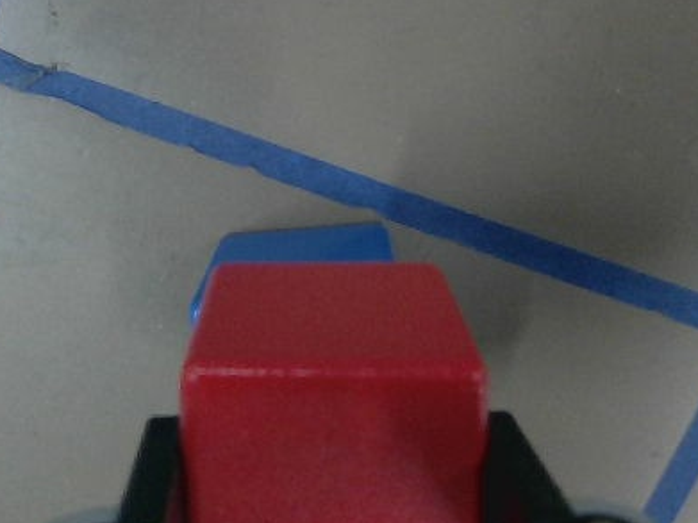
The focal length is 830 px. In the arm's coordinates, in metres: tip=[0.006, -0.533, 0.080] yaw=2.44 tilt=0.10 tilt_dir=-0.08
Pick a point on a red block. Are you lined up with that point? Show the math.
Red block: pixel (336, 411)
Spot straight below the gripper: (327, 459)
Offset right in the picture ≈ 0.002 m
Offset up in the picture ≈ 0.019 m
Picture right, in the arm's axes = (cos(yaw), sin(yaw)) = (cos(2.44), sin(2.44)) = (-0.764, 0.645)
Picture up, in the arm's axes = (-sin(yaw), cos(yaw)) = (-0.645, -0.764)
Move = offset right · picture right + offset up · picture up = 0.002 · (-0.764, 0.645) + 0.019 · (-0.645, -0.764) = (-0.014, -0.013) m
Goal = tip + move = (0.006, -0.533) + (-0.014, -0.013) = (-0.008, -0.546) m
Distance to move = √((-0.014)² + (-0.013)²) = 0.019 m
Lined up (within 0.02 m)? 0.019 < 0.02, so yes
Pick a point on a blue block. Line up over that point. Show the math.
Blue block: pixel (359, 241)
Spot straight below the gripper: (327, 459)
Offset right in the picture ≈ 0.008 m
Offset up in the picture ≈ 0.024 m
Picture right, in the arm's axes = (cos(yaw), sin(yaw)) = (cos(2.44), sin(2.44)) = (-0.764, 0.645)
Picture up, in the arm's axes = (-sin(yaw), cos(yaw)) = (-0.645, -0.764)
Move = offset right · picture right + offset up · picture up = 0.008 · (-0.764, 0.645) + 0.024 · (-0.645, -0.764) = (-0.022, -0.013) m
Goal = tip + move = (0.006, -0.533) + (-0.022, -0.013) = (-0.016, -0.546) m
Distance to move = √((-0.022)² + (-0.013)²) = 0.026 m
Lined up before the move (within 0.02 m)? 0.026 ≥ 0.02, so no
